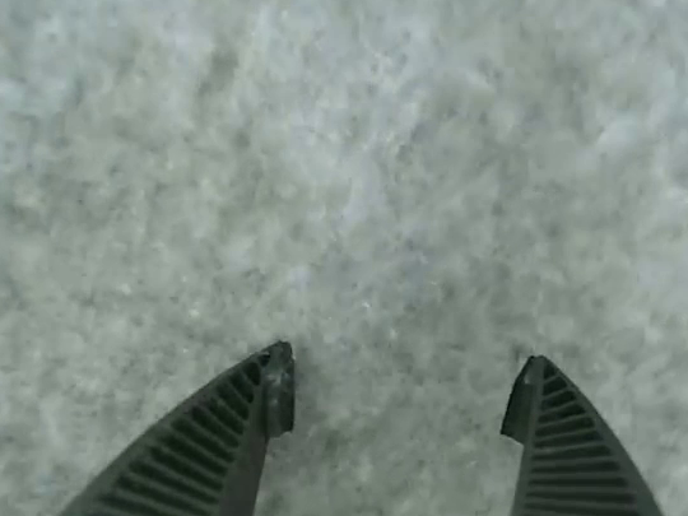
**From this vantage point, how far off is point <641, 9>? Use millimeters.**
Depth: 132 mm.

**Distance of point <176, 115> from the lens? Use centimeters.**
Looks like 10.8 cm.

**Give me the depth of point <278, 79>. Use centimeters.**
It's about 11.2 cm away.

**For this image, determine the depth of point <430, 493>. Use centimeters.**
I'd estimate 12.6 cm.

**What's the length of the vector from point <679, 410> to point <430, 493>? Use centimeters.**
Roughly 6.8 cm in a straight line.

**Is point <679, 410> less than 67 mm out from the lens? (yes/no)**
No.

